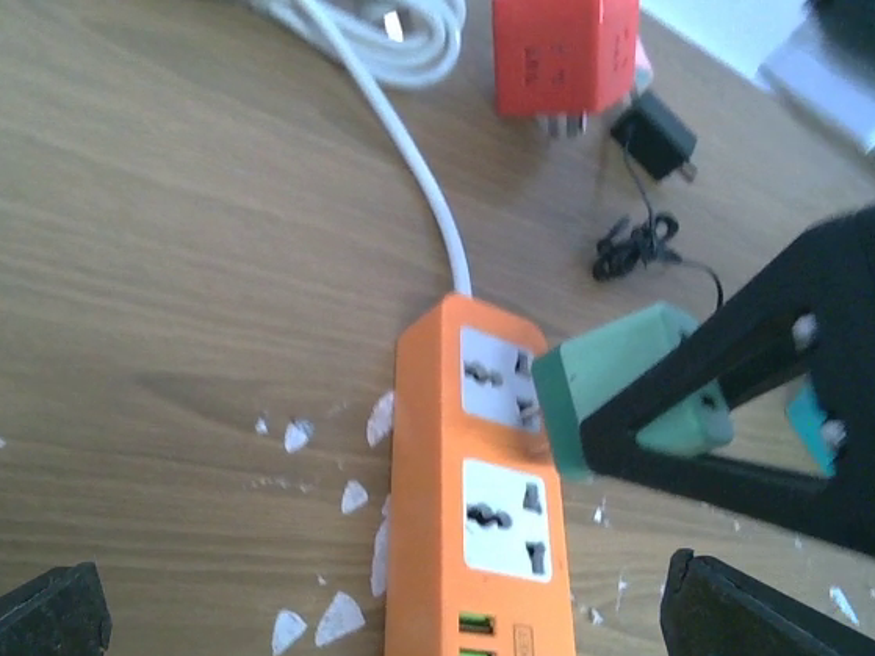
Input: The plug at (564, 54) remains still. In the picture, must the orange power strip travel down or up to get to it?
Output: up
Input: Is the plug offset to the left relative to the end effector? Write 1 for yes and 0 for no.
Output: 0
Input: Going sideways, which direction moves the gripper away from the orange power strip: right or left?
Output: left
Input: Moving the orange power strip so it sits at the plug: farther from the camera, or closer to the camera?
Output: farther
